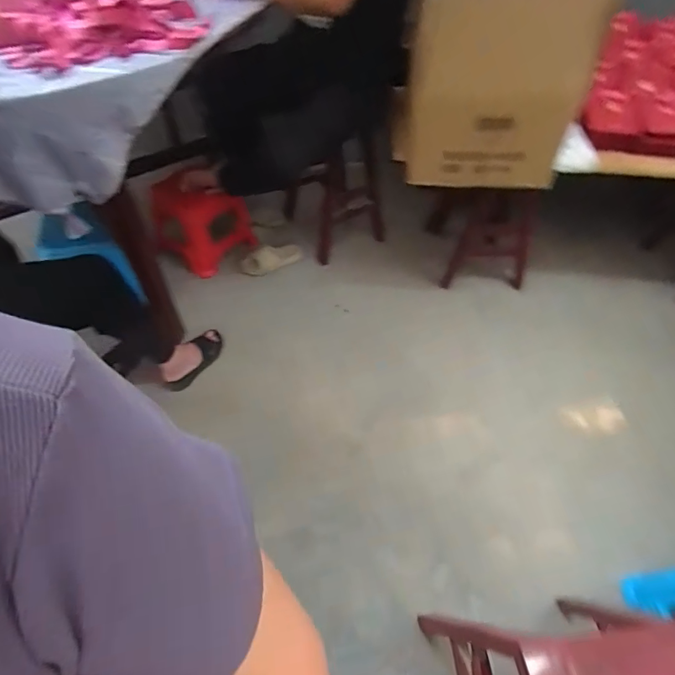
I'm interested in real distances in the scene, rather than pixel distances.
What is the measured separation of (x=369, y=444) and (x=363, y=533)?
25.3cm

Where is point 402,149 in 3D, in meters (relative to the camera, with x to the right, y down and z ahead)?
(0.181, -0.526, 1.224)

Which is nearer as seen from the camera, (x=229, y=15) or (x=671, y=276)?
(x=229, y=15)

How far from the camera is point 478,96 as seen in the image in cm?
97.7

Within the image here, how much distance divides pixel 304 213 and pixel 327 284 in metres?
0.299

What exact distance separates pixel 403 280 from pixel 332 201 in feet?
1.272

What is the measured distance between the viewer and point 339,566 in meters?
1.092

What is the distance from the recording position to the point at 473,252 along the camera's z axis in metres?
1.662

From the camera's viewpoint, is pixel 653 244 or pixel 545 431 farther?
pixel 653 244

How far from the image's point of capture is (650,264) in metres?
1.666

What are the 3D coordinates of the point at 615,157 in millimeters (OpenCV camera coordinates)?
(796, -514, 1255)

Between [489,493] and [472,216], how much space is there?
1111 mm

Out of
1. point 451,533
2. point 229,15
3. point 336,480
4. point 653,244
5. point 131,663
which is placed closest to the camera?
point 131,663

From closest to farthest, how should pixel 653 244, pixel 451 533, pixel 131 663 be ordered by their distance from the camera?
pixel 131 663 < pixel 451 533 < pixel 653 244

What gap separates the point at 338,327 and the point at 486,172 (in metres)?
0.682

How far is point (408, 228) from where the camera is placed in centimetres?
196.3

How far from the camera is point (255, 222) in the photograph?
1.793m

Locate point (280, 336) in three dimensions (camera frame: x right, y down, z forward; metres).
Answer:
(-0.195, -0.005, 1.494)

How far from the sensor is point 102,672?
182 mm

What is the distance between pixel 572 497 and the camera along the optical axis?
41.87 inches

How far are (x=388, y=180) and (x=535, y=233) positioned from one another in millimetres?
598

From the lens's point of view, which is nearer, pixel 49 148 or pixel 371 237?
pixel 49 148

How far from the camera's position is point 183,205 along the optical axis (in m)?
1.546
